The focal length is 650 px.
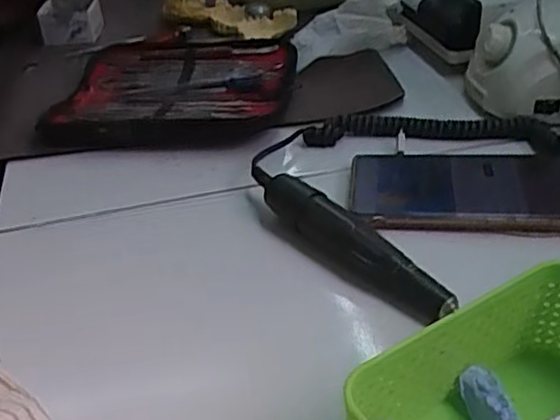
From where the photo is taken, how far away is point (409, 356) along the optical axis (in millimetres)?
260

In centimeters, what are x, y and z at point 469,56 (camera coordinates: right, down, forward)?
(16.1, -13.1, 55.2)

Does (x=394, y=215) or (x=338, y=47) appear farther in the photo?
(x=338, y=47)

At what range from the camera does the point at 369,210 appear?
0.414m

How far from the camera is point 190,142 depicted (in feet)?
1.674

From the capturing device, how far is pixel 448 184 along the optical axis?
43.0 cm

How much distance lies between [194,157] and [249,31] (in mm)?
224

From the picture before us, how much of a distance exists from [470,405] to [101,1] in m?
0.628

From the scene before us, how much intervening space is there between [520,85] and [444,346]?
0.293 m

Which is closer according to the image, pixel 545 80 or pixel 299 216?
pixel 299 216

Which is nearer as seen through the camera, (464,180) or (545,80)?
(464,180)

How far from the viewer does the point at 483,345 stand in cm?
28.9

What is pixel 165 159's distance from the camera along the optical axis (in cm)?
51.2

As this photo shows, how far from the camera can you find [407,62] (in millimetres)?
620

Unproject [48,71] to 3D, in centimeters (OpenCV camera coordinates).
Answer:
(-24.3, -14.6, 69.5)

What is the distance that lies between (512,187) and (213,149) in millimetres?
224

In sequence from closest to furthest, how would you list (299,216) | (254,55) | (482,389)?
1. (482,389)
2. (299,216)
3. (254,55)

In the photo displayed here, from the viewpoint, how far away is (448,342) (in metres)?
0.271

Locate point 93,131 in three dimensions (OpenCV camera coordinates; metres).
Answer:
(-0.145, -0.061, 0.513)

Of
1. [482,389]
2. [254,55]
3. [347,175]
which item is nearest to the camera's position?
[482,389]

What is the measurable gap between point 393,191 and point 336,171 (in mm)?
63

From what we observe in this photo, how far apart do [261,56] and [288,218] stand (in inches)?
9.43

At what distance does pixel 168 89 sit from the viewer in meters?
0.577
